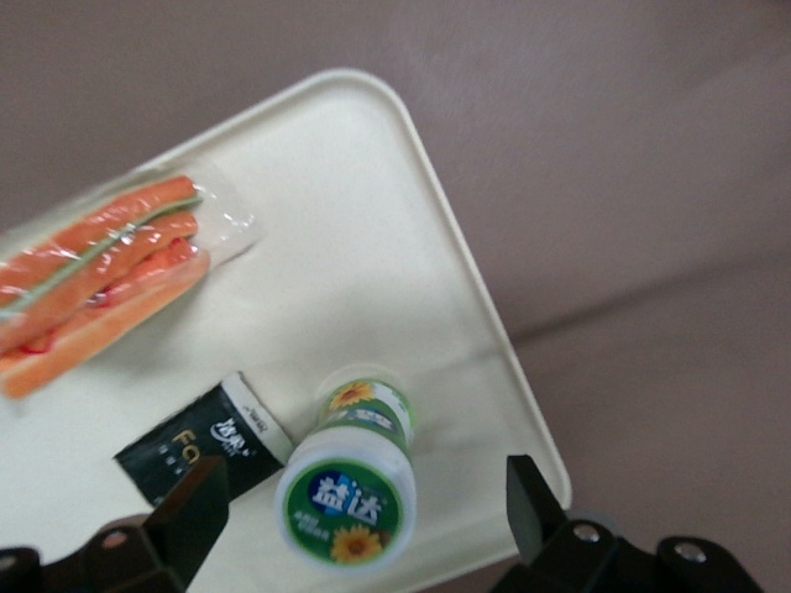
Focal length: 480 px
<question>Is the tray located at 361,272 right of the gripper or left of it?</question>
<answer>left</answer>
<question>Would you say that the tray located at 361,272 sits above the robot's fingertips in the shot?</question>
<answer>yes</answer>
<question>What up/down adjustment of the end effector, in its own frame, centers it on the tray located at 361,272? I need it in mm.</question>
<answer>up 54 mm</answer>
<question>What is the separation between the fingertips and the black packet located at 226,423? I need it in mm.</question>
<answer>111 mm</answer>
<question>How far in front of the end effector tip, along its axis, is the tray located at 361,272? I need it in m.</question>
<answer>0.100 m</answer>
